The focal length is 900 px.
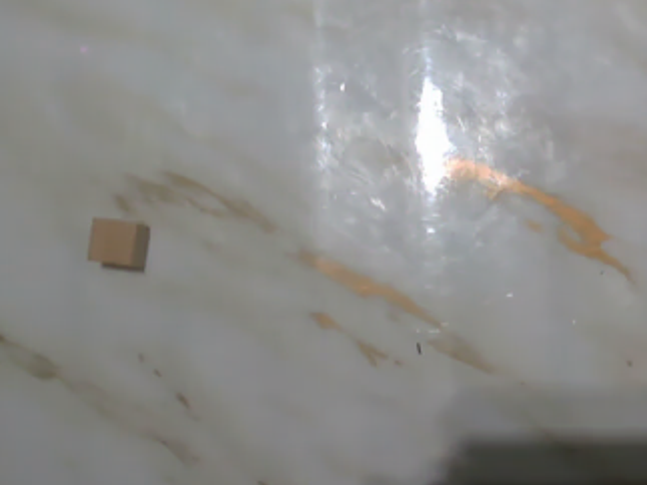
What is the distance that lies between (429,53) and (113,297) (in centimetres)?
18.8

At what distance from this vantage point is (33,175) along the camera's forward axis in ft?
1.479

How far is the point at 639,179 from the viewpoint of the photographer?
0.411 metres

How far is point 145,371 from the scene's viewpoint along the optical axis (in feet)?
1.446

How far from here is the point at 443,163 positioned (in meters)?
0.424

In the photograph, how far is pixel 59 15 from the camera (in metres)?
0.451

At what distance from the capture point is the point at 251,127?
0.437 m

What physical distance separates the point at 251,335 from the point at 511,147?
151 millimetres

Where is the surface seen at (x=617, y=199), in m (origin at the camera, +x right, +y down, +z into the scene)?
(0.137, -0.021, 0.412)

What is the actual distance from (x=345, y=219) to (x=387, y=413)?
0.308 feet

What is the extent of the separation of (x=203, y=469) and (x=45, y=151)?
167 mm

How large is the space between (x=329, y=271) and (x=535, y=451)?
12.9cm

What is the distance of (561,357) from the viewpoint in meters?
0.413

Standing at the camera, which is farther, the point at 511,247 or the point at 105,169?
the point at 105,169

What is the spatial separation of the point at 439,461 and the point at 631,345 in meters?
0.106

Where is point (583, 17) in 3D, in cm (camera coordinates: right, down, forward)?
(12.1, -10.5, 41.7)

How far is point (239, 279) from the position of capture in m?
0.436

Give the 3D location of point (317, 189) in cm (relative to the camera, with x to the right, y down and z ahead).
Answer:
(-0.3, -2.5, 43.2)

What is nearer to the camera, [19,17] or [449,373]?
[449,373]

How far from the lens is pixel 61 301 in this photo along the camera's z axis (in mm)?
447
